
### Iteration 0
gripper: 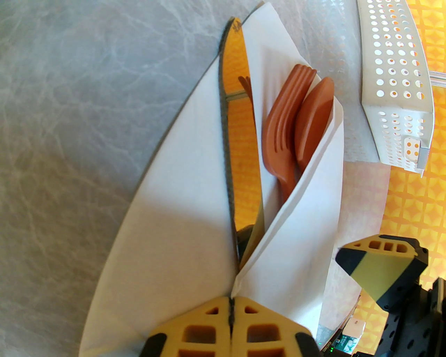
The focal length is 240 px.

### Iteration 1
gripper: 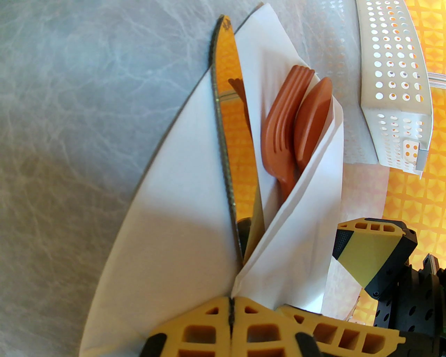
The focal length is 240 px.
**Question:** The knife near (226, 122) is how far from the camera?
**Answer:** 7.5 centimeters

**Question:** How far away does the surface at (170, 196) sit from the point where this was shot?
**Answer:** 6.7 centimeters

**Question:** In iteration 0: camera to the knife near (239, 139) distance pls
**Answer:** 7.9 centimeters

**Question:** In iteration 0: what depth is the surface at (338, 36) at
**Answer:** 14.6 centimeters

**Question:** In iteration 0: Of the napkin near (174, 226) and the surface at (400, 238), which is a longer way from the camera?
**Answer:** the surface at (400, 238)

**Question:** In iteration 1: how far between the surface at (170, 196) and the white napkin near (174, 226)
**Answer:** 0.9 centimeters

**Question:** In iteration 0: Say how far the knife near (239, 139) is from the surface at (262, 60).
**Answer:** 3.7 centimeters

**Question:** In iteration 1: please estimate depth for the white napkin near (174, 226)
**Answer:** 6.9 centimeters

